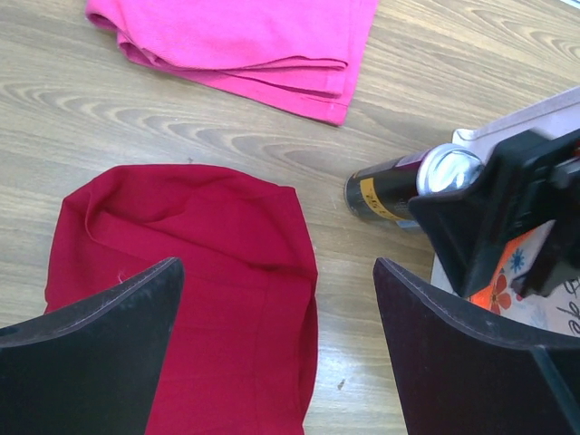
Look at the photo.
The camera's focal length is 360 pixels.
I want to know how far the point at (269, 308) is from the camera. 0.320 meters.
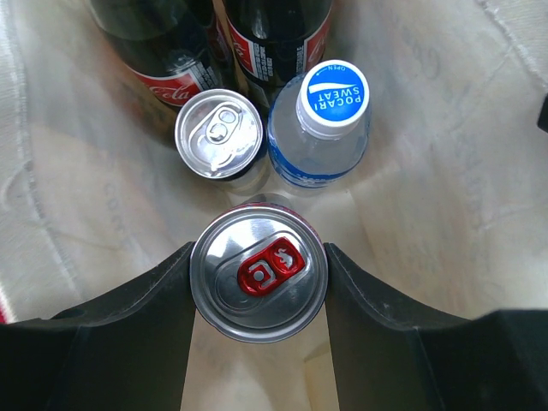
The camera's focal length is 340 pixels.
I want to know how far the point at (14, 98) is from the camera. 0.113 meters.
